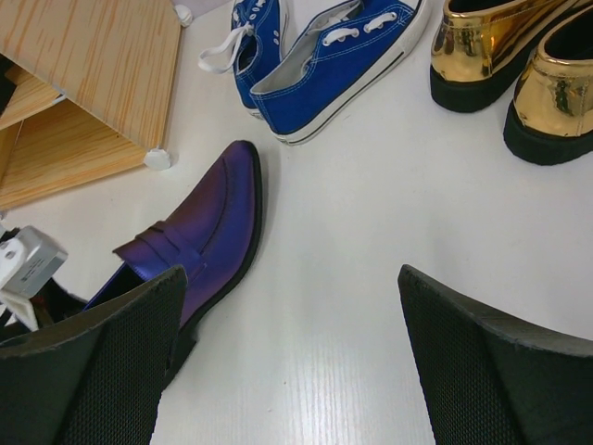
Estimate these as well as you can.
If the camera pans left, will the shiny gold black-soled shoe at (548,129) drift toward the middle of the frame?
No

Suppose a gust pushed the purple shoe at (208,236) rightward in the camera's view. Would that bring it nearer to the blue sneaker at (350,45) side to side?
Yes

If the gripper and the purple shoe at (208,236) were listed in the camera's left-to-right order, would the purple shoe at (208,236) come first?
Yes

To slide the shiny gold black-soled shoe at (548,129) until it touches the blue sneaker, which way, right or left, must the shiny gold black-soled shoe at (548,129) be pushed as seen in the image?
Left

